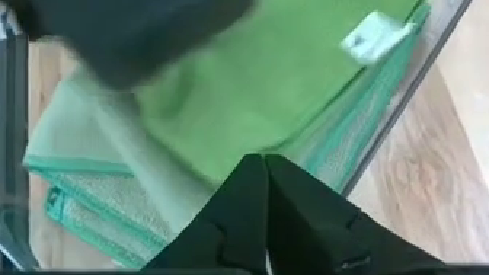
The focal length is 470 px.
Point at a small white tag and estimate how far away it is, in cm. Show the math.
Pixel: (379, 34)
Edges: (363, 21), (390, 48)
Size in pixels = √((390 − 363)² + (48 − 21)²) = 38 px
Actual size ≈ 1.9 cm
Depth = focal length × actual size ÷ size in pixels = 470 × 1.9 ÷ 38 = 23.5 cm
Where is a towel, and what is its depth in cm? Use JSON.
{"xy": [204, 89], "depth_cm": 22.4}
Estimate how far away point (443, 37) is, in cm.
24.0
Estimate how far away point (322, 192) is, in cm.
8.3
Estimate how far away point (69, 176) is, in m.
0.235
